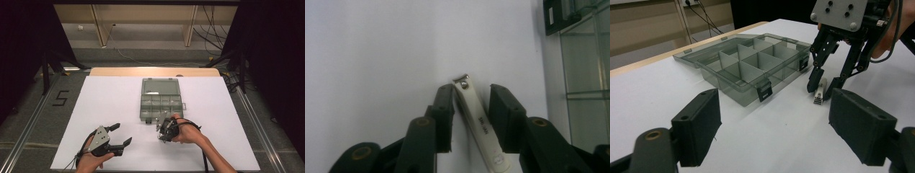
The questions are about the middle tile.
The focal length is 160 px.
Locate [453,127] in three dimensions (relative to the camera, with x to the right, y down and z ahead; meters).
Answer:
(-0.003, 0.029, 0.110)

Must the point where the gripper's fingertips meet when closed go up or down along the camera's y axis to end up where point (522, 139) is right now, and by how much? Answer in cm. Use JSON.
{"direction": "down", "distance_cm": 1.7}

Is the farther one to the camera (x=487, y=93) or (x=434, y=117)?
(x=487, y=93)

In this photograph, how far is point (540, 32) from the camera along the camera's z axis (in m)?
0.120

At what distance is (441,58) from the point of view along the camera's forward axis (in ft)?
0.372

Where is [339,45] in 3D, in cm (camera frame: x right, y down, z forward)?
(-8.3, -2.9, 11.0)

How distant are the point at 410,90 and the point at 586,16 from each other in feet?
0.385

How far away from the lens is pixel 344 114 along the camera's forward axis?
10.6 centimetres

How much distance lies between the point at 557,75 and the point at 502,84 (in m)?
0.044

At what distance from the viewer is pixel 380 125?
10.7cm

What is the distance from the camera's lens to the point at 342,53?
0.109 m

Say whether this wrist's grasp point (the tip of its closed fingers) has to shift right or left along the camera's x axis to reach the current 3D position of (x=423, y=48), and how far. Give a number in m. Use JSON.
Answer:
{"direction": "left", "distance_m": 0.033}

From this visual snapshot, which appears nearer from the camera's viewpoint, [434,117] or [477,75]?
[434,117]

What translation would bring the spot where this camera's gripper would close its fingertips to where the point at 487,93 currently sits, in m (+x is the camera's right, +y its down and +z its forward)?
(0.013, -0.002, 0.001)

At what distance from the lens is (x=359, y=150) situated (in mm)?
55

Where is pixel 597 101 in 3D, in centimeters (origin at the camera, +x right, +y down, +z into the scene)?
(8.1, 0.9, 9.0)

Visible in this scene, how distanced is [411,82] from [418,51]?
23 mm

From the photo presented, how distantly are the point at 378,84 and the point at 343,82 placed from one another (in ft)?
0.079

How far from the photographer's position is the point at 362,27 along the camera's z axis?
0.111 m

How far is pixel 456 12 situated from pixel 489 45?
0.035 m

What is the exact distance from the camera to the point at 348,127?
0.347 ft

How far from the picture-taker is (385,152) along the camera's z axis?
6.0 centimetres

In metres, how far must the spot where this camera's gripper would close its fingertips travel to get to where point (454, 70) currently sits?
0.021

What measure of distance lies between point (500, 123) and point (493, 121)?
1.1 centimetres
